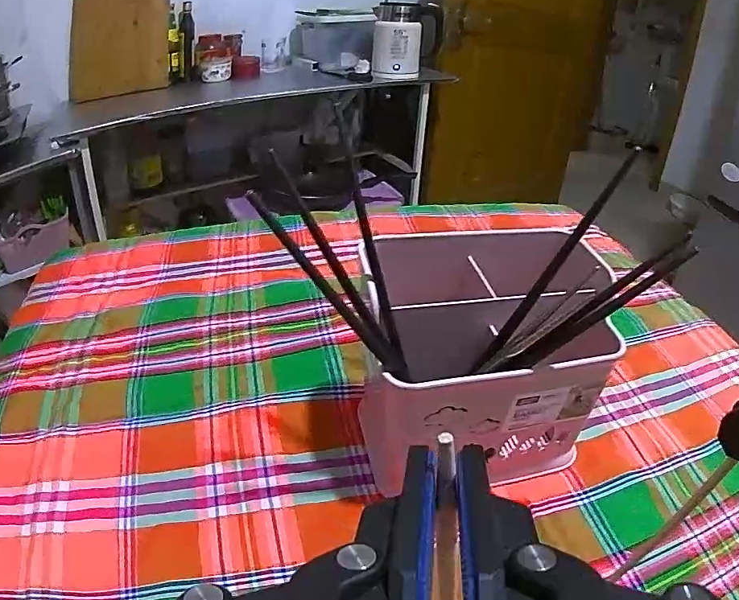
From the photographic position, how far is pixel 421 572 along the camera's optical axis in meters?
0.07

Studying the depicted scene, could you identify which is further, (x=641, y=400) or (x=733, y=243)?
(x=733, y=243)

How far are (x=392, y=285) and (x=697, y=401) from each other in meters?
0.29

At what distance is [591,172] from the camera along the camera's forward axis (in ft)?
9.47

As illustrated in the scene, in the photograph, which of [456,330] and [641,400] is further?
[641,400]

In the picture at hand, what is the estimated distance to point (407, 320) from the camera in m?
0.27

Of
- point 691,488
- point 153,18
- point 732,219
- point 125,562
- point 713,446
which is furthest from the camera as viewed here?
point 153,18

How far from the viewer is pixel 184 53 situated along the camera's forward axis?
1353mm

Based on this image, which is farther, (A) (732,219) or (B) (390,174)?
(B) (390,174)

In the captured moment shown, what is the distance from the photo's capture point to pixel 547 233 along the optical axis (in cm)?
31.3

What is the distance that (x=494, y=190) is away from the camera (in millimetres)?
1956

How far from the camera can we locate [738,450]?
0.400 ft

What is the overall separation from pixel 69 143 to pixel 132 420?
0.97 meters

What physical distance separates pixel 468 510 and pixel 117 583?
0.26 meters

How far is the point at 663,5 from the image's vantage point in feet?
9.02

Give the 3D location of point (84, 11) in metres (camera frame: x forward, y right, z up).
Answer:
(1.129, -0.903, 0.871)

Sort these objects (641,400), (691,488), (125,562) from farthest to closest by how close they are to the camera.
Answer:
(641,400), (691,488), (125,562)

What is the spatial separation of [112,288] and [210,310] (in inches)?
5.81

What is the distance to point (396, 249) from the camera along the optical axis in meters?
0.30

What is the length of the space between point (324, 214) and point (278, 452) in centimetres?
37.4

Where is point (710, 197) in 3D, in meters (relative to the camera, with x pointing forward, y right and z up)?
(1.051, 0.874, 0.288)

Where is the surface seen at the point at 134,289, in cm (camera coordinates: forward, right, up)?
(49.4, -25.6, 1.5)

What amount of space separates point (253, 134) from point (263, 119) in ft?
0.20
